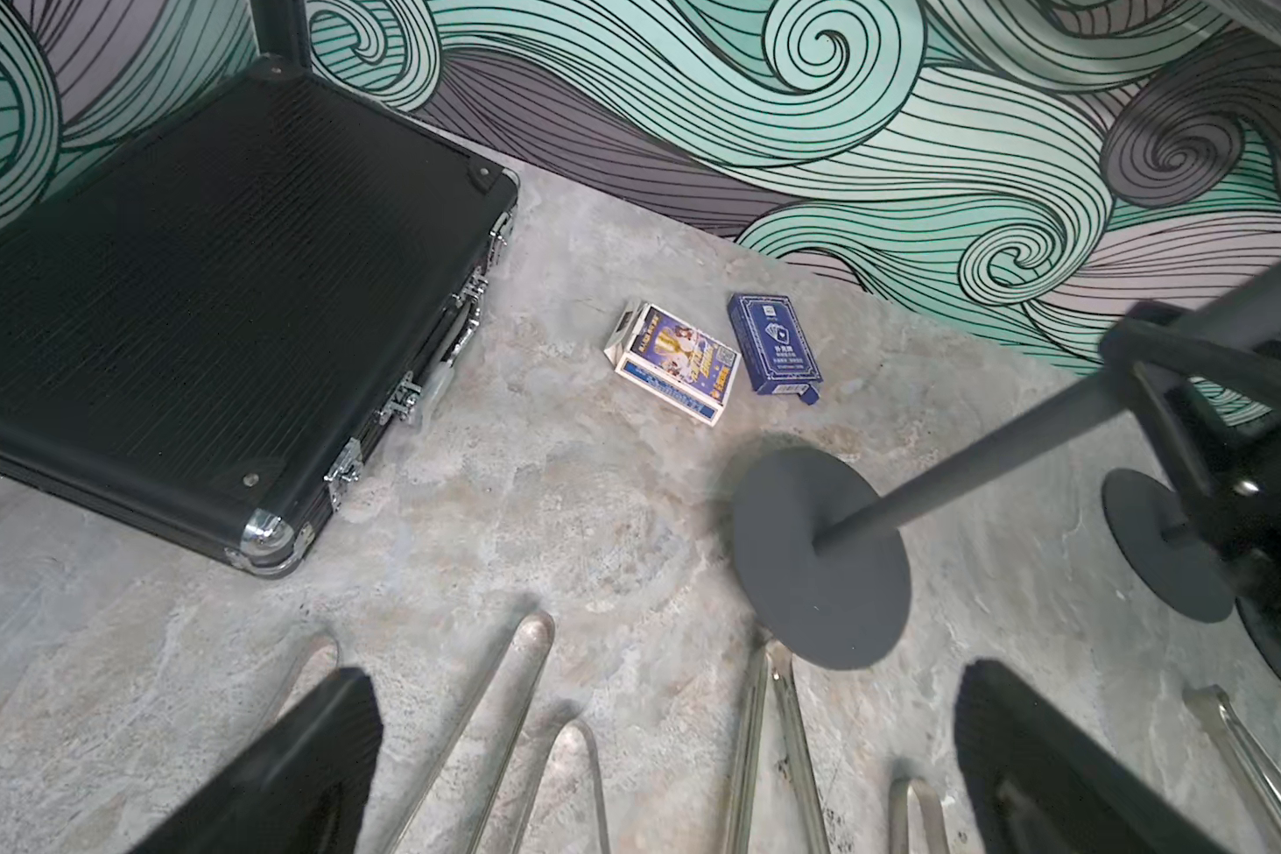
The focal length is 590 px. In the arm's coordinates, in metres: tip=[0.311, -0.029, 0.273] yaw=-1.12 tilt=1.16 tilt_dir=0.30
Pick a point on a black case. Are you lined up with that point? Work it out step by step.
Black case: pixel (172, 353)
Where the gripper would land, going straight down: (483, 794)
Error right in the image ≈ -0.202 m
Error up in the image ≈ 0.173 m
Image right, in the arm's axes = (cos(yaw), sin(yaw)) = (cos(-1.12), sin(-1.12)) = (0.436, -0.900)
Image up, in the arm's axes = (-sin(yaw), cos(yaw)) = (0.900, 0.436)
Move = error right * image right + error up * image up = -0.202 * (0.436, -0.900) + 0.173 * (0.900, 0.436) = (0.068, 0.257) m
New position = tip + move = (0.311, -0.029) + (0.068, 0.257) = (0.379, 0.228) m
Length of the move = sqrt(0.068^2 + 0.257^2) = 0.266 m
Lined up (within 0.02 m)? 0.266 >= 0.02, so no
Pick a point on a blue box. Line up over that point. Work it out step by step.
Blue box: pixel (778, 361)
Where the gripper would land, going straight down: (483, 794)
Error right in the image ≈ 0.192 m
Error up in the image ≈ 0.289 m
Image right, in the arm's axes = (cos(yaw), sin(yaw)) = (cos(-1.12), sin(-1.12)) = (0.436, -0.900)
Image up, in the arm's axes = (-sin(yaw), cos(yaw)) = (0.900, 0.436)
Move = error right * image right + error up * image up = 0.192 * (0.436, -0.900) + 0.289 * (0.900, 0.436) = (0.344, -0.047) m
New position = tip + move = (0.311, -0.029) + (0.344, -0.047) = (0.655, -0.076) m
Length of the move = sqrt(0.344^2 + (-0.047)^2) = 0.347 m
Lined up before moving (within 0.02 m)? 0.347 >= 0.02, so no
